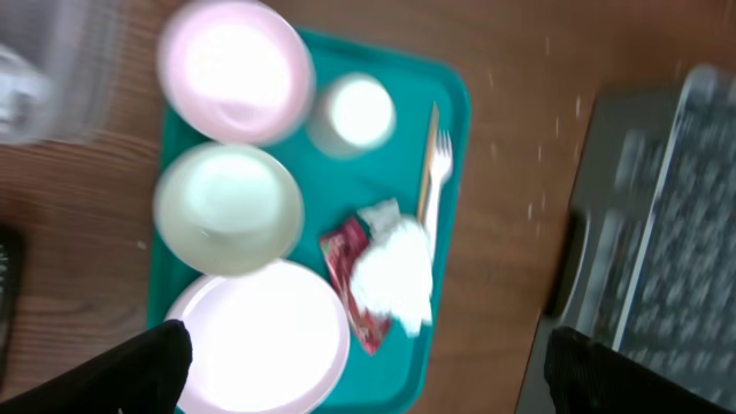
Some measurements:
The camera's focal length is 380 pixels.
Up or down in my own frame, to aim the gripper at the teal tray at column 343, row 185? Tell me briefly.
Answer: It's down.
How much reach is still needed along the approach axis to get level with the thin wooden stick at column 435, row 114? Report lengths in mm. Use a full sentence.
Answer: The approach depth from the fingertips to the thin wooden stick at column 435, row 114 is about 349 mm.
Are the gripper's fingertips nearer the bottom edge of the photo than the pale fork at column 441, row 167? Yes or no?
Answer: Yes.
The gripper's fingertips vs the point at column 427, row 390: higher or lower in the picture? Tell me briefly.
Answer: The gripper's fingertips are higher in the picture.
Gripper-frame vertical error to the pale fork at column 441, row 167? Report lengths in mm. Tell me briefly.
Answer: It's 71 mm down in the gripper's frame.
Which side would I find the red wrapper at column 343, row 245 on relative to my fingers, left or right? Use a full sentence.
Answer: Measured against the claw, the red wrapper at column 343, row 245 lies left.
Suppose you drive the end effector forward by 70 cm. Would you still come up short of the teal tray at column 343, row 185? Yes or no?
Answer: no
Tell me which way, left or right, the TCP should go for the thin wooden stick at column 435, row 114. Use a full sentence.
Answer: From the hand's current position, the thin wooden stick at column 435, row 114 is to the right.
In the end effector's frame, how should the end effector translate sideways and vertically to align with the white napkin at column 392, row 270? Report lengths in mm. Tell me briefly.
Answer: Move the gripper 24 mm right and 158 mm down.
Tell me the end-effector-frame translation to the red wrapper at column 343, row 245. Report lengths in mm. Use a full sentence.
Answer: Move the gripper 28 mm left, 134 mm down and 262 mm forward.
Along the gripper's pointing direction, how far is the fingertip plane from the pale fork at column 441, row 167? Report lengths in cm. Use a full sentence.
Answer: The fingertips would draw even with the pale fork at column 441, row 167 after a forward move of 32.5 cm.
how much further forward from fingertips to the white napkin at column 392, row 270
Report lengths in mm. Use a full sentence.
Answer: The along-axis distance from the fingertips to the white napkin at column 392, row 270 works out to 250 mm.
